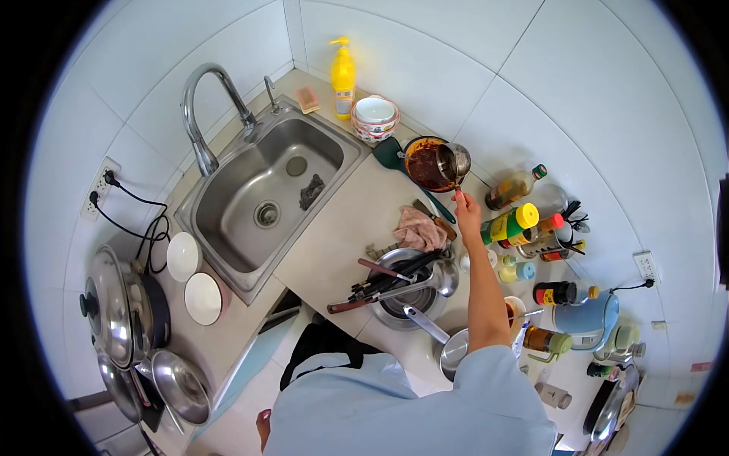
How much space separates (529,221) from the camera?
0.444 m

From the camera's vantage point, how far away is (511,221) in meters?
0.484

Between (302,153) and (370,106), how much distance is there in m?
0.366

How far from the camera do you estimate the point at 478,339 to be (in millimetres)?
338

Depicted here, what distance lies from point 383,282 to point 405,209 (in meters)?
0.205

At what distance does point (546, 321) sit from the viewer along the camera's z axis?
2.126 feet

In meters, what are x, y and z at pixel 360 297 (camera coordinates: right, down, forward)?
(-0.051, 0.156, 0.541)

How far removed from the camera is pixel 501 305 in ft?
1.214

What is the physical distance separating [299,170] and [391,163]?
40.6cm

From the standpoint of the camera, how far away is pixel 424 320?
509mm

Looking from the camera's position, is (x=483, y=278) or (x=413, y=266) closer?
(x=483, y=278)

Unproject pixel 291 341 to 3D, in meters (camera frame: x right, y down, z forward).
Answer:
(-0.490, 0.587, 1.102)

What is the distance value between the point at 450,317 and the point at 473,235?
26.5 centimetres

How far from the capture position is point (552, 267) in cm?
69.1

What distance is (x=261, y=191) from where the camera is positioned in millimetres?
801

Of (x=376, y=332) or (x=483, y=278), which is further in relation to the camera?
(x=376, y=332)

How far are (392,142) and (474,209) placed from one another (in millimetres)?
320

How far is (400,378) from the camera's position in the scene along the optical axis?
0.399 m

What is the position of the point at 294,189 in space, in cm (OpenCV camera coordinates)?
(-33.0, -16.2, 83.4)

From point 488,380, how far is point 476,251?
0.274 m
